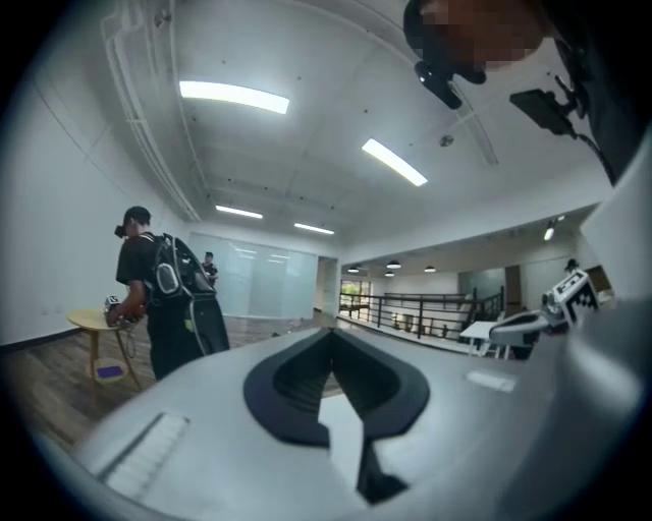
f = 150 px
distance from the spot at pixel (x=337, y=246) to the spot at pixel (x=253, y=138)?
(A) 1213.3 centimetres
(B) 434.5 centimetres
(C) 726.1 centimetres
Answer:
(B)
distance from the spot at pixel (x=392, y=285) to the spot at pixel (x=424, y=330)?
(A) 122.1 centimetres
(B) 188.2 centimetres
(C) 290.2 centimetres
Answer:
(C)
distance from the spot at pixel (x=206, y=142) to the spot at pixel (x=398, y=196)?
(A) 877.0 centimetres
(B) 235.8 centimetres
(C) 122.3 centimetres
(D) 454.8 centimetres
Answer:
(D)
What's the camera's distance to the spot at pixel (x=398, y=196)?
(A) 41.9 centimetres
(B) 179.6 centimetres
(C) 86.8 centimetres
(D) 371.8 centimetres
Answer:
(D)
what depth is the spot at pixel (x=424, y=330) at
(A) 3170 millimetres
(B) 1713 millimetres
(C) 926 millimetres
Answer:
(A)
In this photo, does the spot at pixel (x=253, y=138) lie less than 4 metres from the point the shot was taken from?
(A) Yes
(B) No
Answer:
(A)
